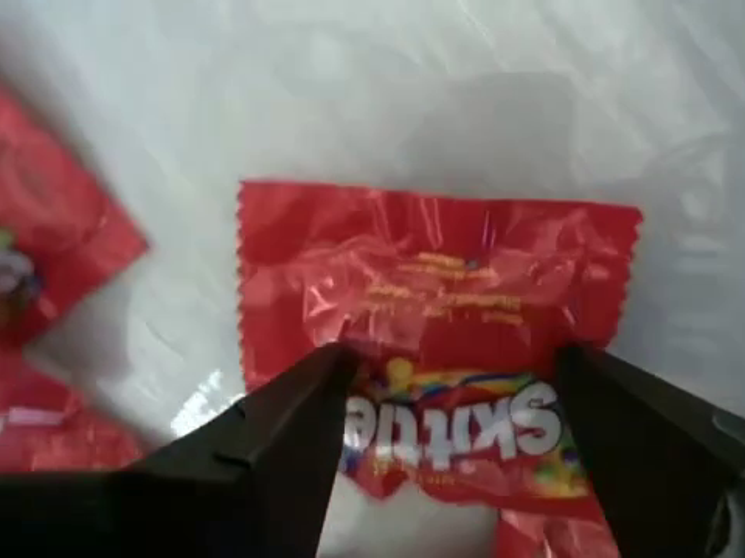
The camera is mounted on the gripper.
The small red crinkly candy @ (31,237) moves left: farther from gripper?
yes
Measured from the camera's view, what's the offset of the red packet @ (452,284) from the small red crinkly candy @ (31,237) in left/right, up/down and forward/back? (in m) Roughly is fine.
right 0.10 m / down 0.01 m / back 0.02 m
